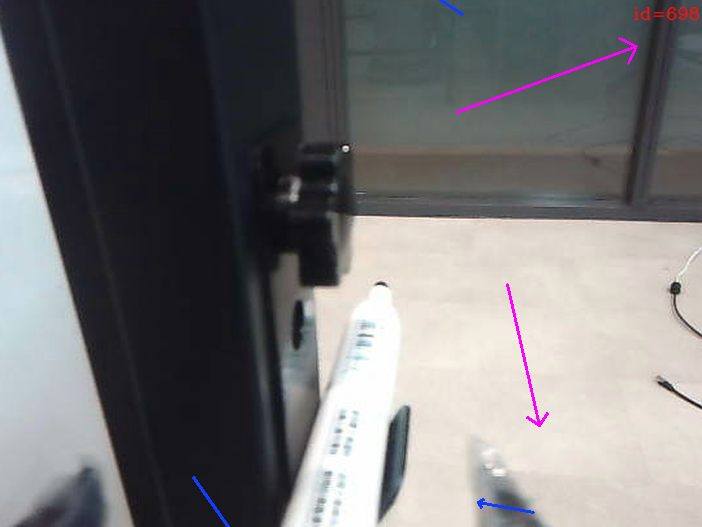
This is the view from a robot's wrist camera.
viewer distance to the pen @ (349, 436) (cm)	10.8
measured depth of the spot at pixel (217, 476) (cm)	9.6
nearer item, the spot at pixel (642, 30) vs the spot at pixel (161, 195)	spot at pixel (161, 195)
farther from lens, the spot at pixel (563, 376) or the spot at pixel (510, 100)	spot at pixel (510, 100)
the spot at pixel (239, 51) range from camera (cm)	7.0
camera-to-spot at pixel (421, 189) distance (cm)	211.5
